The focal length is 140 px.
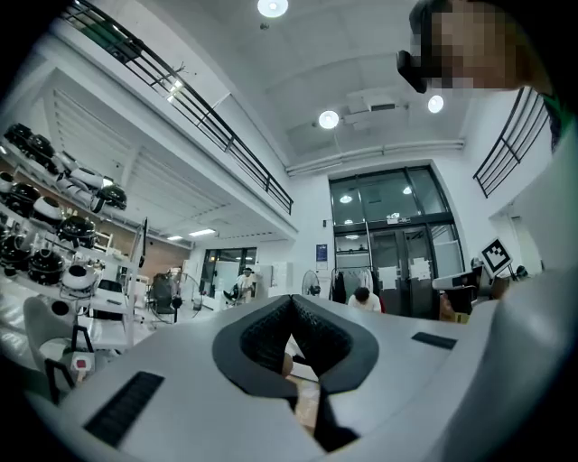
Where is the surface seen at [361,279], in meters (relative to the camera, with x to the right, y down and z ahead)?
(1.688, 1.153, 2.910)

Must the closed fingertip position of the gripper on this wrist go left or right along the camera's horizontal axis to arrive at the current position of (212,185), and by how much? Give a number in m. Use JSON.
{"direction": "left", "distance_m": 1.143}

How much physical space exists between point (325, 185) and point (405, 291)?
161.68 inches

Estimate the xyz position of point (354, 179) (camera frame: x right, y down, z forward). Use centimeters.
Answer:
(238.3, -191.7, 461.4)

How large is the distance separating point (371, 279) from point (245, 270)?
3245 millimetres

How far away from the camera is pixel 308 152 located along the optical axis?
204.87 inches

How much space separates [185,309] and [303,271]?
4487mm

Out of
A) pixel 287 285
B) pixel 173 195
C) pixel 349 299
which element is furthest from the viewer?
pixel 287 285

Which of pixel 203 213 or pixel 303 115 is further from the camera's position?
pixel 303 115

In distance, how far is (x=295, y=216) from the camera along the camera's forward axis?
4.636m

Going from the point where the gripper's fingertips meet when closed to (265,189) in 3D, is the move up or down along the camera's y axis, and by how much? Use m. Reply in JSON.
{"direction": "up", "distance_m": 1.108}

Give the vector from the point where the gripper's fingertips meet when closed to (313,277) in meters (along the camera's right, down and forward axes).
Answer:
(0.534, 1.023, 2.896)

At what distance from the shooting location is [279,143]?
4.390 m

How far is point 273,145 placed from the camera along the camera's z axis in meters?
4.098

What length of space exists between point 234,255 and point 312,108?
6.411 meters

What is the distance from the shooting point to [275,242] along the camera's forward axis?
180.63 inches

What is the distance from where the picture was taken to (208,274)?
20.092 feet

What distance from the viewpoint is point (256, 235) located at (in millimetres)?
4966

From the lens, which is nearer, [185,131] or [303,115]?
[185,131]

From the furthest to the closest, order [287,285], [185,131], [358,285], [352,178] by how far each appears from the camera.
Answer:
1. [352,178]
2. [287,285]
3. [358,285]
4. [185,131]

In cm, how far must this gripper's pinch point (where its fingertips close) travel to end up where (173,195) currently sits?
362.1

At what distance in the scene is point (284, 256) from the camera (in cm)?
426.6

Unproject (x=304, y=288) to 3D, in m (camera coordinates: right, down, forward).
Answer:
(0.339, 1.341, 3.010)

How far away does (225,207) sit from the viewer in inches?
114.38

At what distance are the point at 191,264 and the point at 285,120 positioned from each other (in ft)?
25.615

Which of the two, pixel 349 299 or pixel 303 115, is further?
pixel 303 115

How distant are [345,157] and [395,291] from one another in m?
4.462
